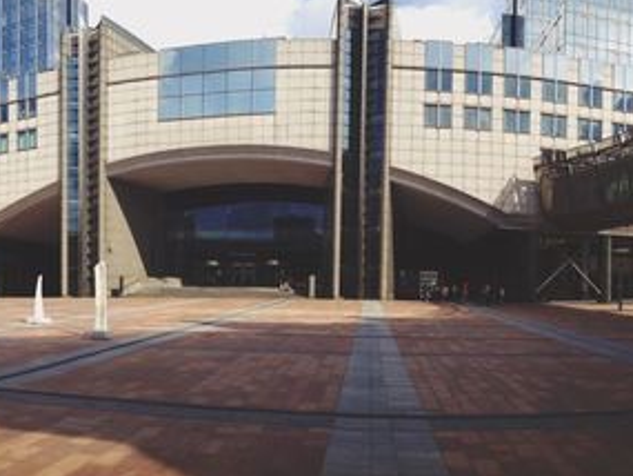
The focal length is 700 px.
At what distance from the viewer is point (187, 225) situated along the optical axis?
6884 centimetres

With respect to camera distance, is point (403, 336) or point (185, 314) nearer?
point (403, 336)

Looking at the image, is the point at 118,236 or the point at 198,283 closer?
the point at 118,236

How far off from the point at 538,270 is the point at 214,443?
2102 inches

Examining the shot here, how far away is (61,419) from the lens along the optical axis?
8811 millimetres

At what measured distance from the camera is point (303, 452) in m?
7.78

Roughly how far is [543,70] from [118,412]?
178 ft

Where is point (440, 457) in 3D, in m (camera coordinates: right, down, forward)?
(1.26, 2.34, 7.99)

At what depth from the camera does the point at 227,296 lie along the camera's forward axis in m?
57.9

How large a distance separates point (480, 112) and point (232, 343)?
40985 mm

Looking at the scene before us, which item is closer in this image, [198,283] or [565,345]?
[565,345]

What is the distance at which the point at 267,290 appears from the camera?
65183mm

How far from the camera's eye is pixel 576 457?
8241 mm

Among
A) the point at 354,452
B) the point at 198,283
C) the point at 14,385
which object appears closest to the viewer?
the point at 354,452

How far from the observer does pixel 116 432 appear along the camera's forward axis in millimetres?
8239

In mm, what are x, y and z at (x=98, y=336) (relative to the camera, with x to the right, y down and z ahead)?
(-6114, 2785, 18943)

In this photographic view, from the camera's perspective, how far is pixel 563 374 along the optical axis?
14.8 meters

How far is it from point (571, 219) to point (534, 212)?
15.1 feet

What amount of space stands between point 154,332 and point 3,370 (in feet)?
30.7

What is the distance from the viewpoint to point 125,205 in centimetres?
5704

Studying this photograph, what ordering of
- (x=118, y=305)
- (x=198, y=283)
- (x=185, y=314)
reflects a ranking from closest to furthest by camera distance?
(x=185, y=314) → (x=118, y=305) → (x=198, y=283)

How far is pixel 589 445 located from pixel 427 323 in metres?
20.7

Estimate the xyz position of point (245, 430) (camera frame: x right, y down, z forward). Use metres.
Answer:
(-0.92, 2.37, 8.73)
